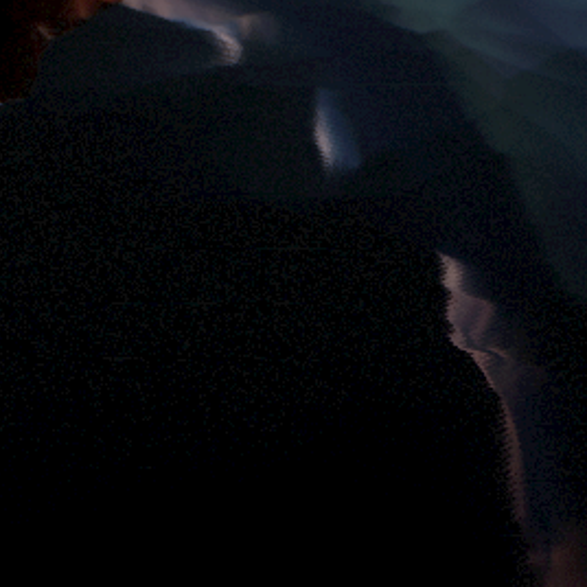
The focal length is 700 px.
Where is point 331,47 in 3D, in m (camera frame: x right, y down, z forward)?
(0.76, -4.34, 13.68)

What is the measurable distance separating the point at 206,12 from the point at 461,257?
6591 millimetres

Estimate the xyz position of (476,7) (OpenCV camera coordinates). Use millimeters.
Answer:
(3877, -5776, 15608)

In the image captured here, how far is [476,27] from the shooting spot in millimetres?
15126

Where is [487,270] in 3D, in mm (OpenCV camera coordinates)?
(3003, -271, 10810)

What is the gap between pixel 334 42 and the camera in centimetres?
1377

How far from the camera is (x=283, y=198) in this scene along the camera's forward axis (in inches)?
431

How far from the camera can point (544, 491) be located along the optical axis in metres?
8.56

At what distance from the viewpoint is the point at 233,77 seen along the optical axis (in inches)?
495

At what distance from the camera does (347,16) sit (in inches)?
567

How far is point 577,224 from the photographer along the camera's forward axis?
39.1ft

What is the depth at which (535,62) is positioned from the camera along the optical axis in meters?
14.8

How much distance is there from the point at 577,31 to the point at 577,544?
1183 cm

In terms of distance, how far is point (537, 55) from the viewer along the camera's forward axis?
15.0m
